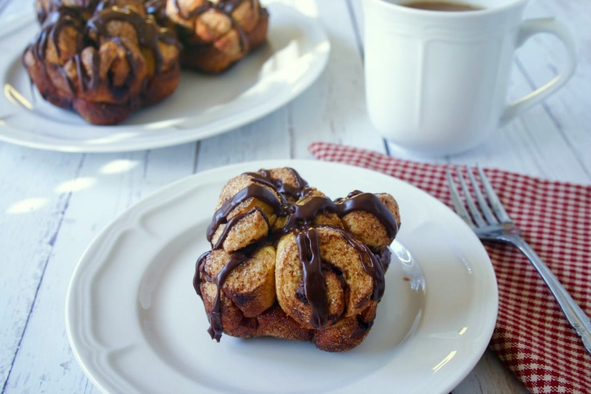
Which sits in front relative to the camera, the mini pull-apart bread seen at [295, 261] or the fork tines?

mini pull-apart bread

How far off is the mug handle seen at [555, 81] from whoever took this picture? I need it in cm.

56.1

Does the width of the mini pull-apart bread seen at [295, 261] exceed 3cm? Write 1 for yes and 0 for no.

1

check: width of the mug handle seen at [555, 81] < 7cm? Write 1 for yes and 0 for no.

1

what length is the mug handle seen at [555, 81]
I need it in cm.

6.7

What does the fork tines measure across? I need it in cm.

2.3

